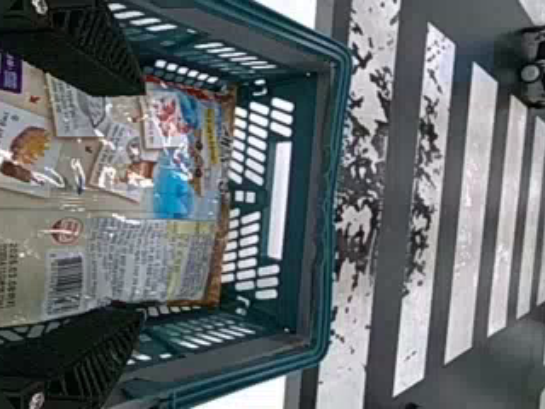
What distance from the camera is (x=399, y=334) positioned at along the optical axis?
2193mm

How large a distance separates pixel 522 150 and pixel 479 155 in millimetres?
1158

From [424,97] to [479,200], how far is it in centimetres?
122.1

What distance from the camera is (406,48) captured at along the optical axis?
198.7 centimetres

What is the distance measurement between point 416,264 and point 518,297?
2.542 metres

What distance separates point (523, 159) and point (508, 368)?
2253 mm

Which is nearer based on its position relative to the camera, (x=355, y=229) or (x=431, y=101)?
(x=355, y=229)

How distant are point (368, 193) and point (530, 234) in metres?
3.311

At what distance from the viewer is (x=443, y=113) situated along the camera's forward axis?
2355 mm

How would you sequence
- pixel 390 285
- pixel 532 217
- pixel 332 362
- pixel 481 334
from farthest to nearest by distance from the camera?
pixel 532 217, pixel 481 334, pixel 390 285, pixel 332 362

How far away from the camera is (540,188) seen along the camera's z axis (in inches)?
166.25

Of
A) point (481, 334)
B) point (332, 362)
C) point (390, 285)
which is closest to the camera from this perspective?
point (332, 362)

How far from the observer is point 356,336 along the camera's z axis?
1886 mm

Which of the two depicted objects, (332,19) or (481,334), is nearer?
(332,19)

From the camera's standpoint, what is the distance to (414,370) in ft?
7.780

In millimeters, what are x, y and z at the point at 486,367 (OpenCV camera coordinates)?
(2001, 1526, 3382)

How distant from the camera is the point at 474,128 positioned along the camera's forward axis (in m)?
2.723

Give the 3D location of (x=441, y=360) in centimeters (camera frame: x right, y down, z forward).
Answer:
(123.9, 114.2, 265.6)

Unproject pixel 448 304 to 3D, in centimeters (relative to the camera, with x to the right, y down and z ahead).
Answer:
(128.7, 72.9, 265.5)

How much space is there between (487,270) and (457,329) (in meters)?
0.701

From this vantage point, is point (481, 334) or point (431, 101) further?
point (481, 334)

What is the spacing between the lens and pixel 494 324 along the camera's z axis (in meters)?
3.434

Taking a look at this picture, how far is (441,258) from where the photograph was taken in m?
2.503
